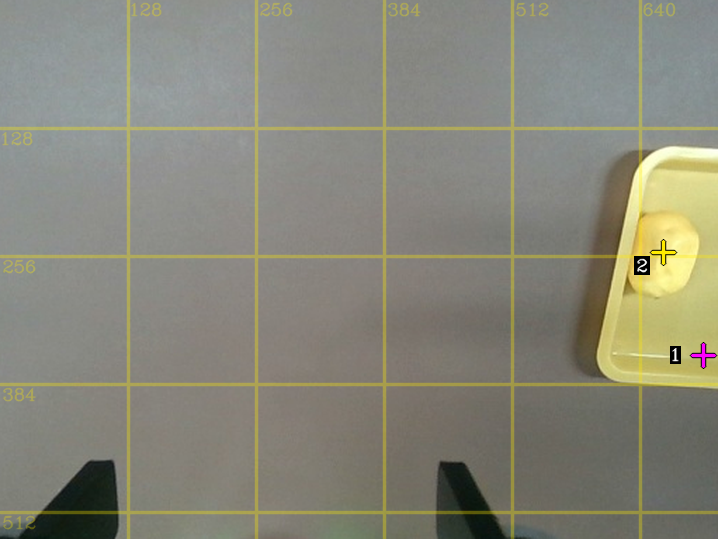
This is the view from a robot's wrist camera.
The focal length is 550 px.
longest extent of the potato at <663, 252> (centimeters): 9.2
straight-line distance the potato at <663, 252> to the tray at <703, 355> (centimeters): 16.6
